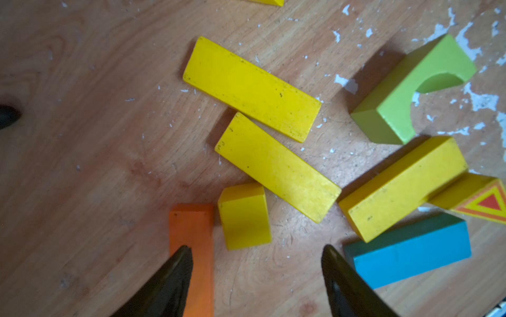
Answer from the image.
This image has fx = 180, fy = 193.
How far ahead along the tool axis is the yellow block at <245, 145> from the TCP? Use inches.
1.9 in in the pointing direction.
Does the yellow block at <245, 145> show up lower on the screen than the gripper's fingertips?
No.
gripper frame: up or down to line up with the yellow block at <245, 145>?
You'd move up.
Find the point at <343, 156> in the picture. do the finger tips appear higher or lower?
The finger tips are lower in the picture.
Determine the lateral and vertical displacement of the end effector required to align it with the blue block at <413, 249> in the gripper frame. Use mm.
It's 119 mm right and 32 mm down in the gripper's frame.
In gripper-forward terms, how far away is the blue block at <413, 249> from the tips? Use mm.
About 26 mm along the axis.
